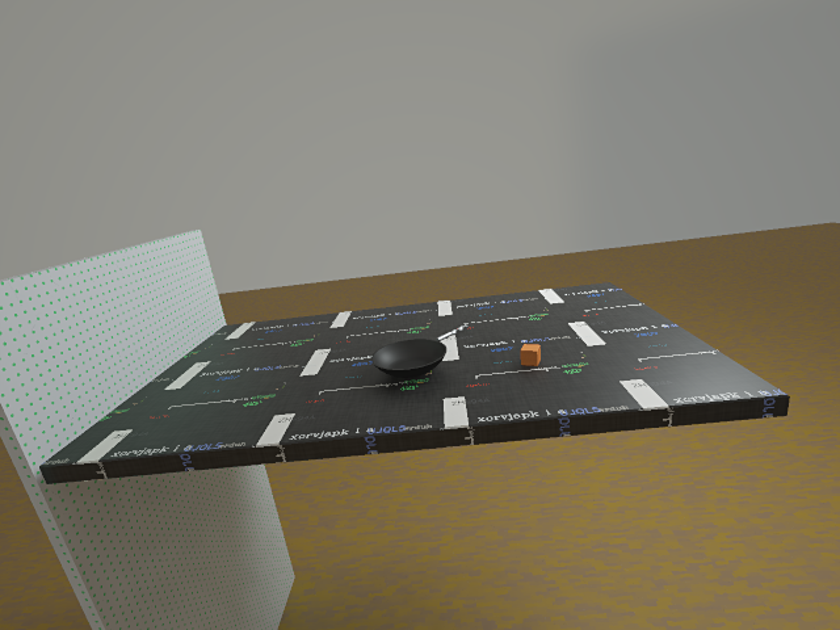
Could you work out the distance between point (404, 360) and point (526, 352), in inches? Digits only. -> 8.1
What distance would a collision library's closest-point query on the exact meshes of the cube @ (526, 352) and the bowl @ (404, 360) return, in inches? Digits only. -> 4.5
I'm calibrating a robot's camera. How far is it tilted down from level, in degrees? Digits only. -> 18
